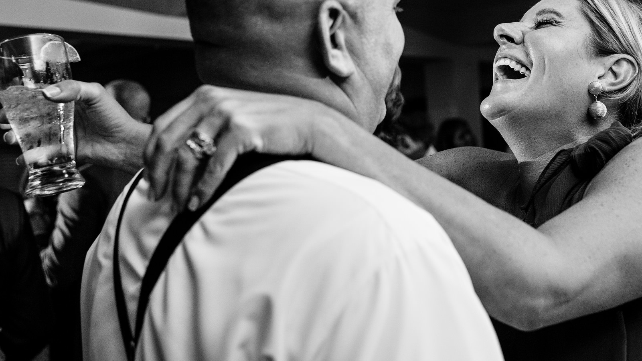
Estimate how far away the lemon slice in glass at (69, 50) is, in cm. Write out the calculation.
Edge pixels: (39, 54), (80, 57)
Actual size ≈ 6.9 cm
Apparent size = √((80 - 39)² + (57 - 54)²) = 41 px
Focal length ≈ 750 px
Depth = focal length · actual size / apparent size = 750 · 6.9 / 41 = 126.2 cm
